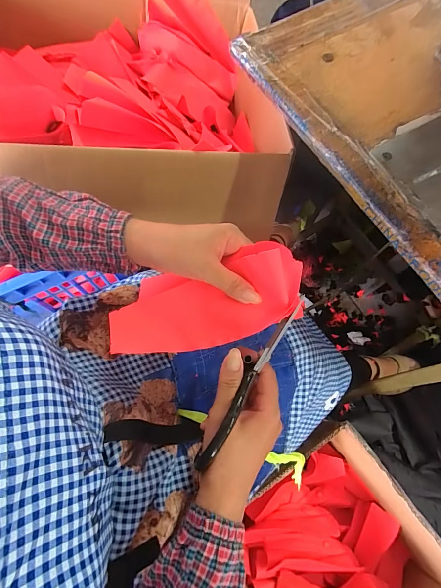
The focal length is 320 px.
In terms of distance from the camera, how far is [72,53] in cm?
58.3

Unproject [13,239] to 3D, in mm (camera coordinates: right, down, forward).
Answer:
(-214, -54, 331)

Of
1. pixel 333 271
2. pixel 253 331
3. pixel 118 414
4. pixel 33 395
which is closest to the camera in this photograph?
pixel 33 395

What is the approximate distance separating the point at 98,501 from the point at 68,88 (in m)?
0.637

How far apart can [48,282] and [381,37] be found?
67.8 cm

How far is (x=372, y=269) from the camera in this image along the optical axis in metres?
0.981

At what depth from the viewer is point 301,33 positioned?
43.3 centimetres

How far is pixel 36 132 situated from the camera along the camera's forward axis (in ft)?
1.587

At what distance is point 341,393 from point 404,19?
1.805ft

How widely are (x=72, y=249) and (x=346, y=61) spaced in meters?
0.408

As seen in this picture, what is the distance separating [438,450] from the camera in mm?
885

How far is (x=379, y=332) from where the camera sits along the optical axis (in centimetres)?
106.7

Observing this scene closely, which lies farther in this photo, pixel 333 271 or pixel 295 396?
pixel 333 271

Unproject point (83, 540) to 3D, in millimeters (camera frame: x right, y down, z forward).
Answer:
(-89, 161, 204)

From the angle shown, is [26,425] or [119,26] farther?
[119,26]

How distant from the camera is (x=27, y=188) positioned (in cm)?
32.9

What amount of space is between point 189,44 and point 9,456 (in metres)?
0.735

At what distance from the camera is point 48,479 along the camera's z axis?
19.9 centimetres

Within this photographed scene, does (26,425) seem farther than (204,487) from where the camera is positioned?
No

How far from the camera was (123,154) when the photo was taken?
0.422m

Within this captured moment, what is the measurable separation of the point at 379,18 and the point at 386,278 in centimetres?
69.0

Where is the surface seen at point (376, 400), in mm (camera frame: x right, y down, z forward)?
(465, 325, 965)

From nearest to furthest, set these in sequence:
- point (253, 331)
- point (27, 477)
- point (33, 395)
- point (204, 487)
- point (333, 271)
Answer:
1. point (27, 477)
2. point (33, 395)
3. point (204, 487)
4. point (253, 331)
5. point (333, 271)
